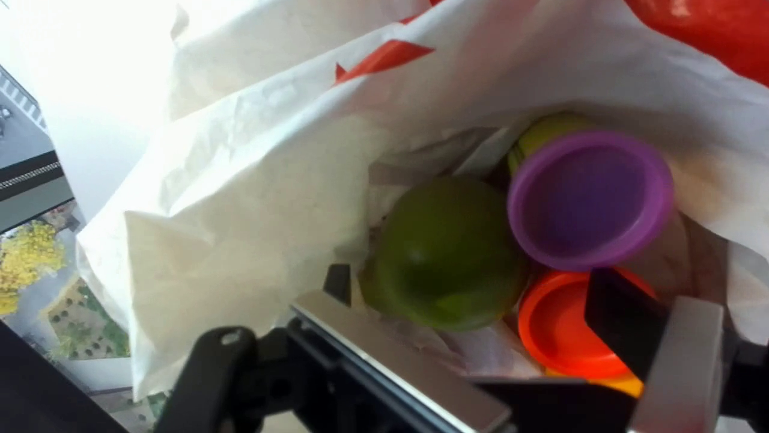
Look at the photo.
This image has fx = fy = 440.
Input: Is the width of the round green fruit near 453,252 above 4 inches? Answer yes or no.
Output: No
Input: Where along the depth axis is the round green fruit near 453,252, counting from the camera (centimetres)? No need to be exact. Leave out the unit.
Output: 16
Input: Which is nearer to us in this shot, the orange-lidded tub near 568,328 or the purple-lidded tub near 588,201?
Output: purple-lidded tub
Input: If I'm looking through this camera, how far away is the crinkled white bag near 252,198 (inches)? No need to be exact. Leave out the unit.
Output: 5
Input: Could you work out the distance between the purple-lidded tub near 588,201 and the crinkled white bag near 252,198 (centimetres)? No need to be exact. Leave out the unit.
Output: 11
